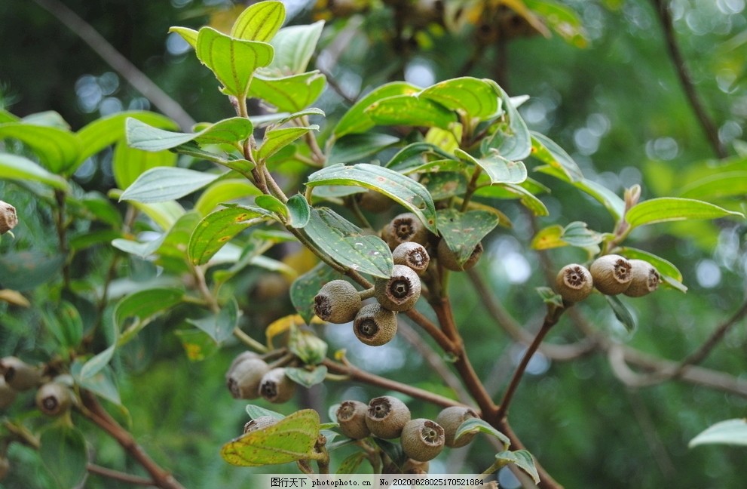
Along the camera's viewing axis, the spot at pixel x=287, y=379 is 0.330 m out.
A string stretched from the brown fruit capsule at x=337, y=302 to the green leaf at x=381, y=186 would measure 0.031 m.
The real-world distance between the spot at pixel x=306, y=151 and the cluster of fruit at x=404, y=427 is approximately 0.101 m.
